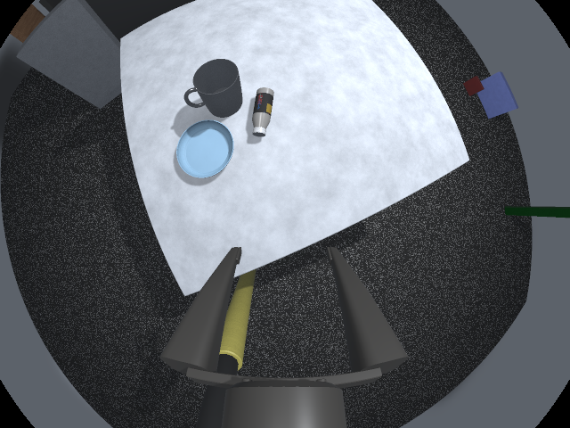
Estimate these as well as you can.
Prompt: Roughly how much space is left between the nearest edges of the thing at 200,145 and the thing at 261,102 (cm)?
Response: 4 cm

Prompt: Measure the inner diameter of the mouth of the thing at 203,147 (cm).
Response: 14 cm

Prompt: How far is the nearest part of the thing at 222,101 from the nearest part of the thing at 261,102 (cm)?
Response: 3 cm

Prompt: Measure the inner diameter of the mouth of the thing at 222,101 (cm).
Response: 9 cm

